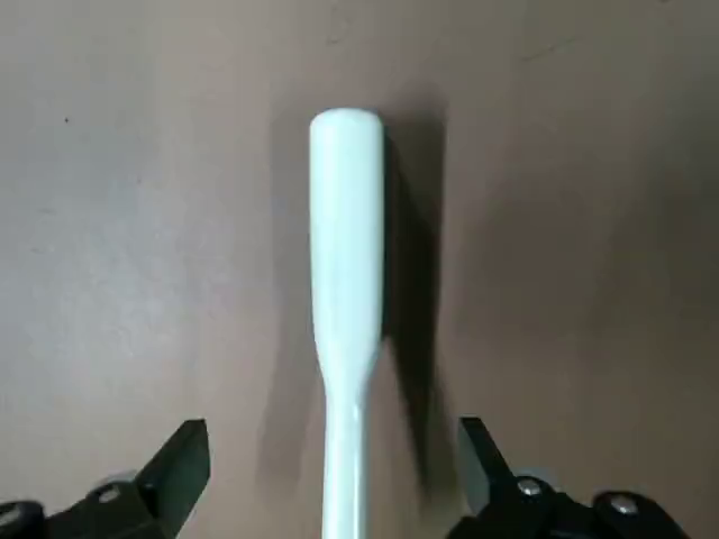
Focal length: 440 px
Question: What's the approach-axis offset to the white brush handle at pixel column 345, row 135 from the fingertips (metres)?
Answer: About 0.075 m.

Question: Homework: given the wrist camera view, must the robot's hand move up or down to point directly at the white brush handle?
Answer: Up.

